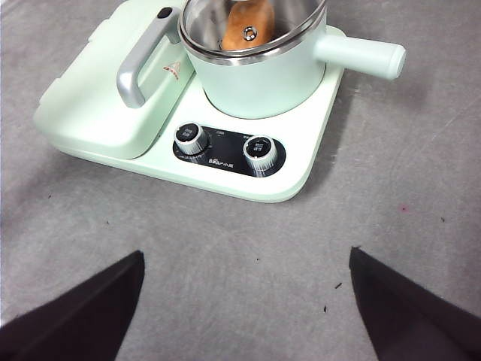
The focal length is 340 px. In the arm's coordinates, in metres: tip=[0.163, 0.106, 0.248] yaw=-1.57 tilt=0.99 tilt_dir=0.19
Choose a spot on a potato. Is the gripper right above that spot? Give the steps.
Potato: pixel (246, 26)
Going straight down, the gripper lands at: (317, 351)
Offset right in the image: about -0.025 m
Offset up in the image: about 0.283 m
Image right, in the arm's axes = (cos(yaw), sin(yaw)) = (cos(-1.57), sin(-1.57)) = (0.001, -1.000)
Image up, in the arm's axes = (-sin(yaw), cos(yaw)) = (1.000, 0.001)
Move = offset right * image right + offset up * image up = -0.025 * (0.001, -1.000) + 0.283 * (1.000, 0.001) = (0.283, 0.025) m
Target = tip + move = (0.163, 0.106) + (0.283, 0.025) = (0.446, 0.131) m
Distance to move = sqrt(0.283^2 + 0.025^2) = 0.284 m
Lined up (within 0.02 m)? 0.284 >= 0.02, so no
